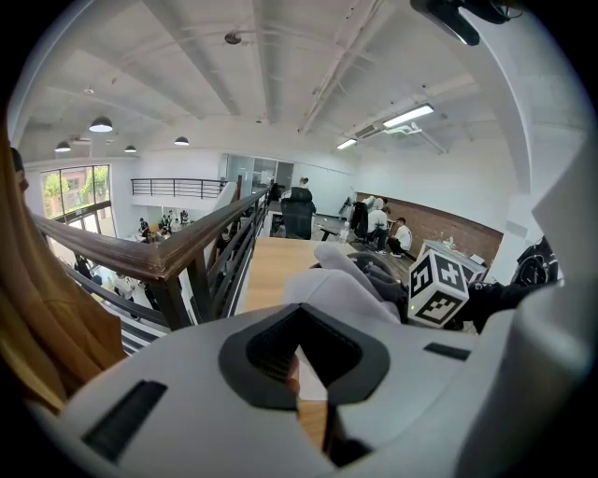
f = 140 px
Which is closer to the camera if you compare point (397, 174) and point (374, 222)? Return JSON. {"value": "point (374, 222)"}
depth of point (224, 176) relative to point (370, 133), how much more
Report lengths in feet. Return JSON. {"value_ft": 9.1}
What is the distance between the camera and point (231, 184)? Report lengths in feet. Return JSON. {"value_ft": 15.1}
Is it point (348, 123) or point (425, 200) that's farther from the camera? Return JSON. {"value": "point (348, 123)"}
Q: distance between point (348, 123) and point (397, 174)? Report lengths in feet. Return JSON. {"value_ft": 7.1}
